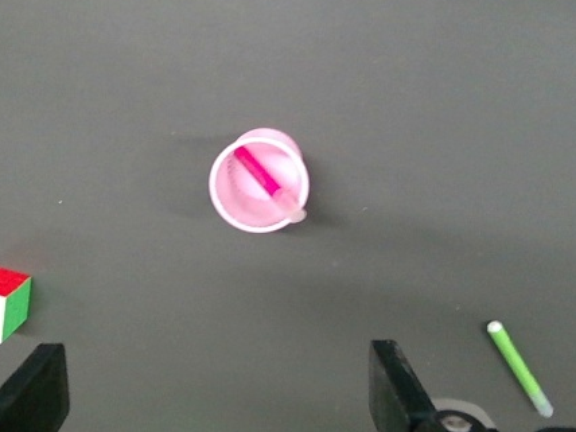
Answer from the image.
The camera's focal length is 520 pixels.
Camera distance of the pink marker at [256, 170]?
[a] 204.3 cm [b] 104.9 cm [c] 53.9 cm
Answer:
[c]
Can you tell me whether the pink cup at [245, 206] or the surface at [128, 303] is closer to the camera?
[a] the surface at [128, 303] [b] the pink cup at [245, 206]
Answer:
[b]
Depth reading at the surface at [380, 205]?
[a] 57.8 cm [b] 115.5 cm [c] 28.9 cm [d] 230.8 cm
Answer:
[a]
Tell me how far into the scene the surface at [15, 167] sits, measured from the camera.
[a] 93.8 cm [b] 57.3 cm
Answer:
[b]
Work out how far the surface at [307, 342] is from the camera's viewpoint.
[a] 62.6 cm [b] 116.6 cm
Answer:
[a]
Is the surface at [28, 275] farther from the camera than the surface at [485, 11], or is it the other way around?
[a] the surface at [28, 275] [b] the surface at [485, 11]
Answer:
[a]
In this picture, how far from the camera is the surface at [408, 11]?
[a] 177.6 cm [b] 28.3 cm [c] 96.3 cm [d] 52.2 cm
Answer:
[d]
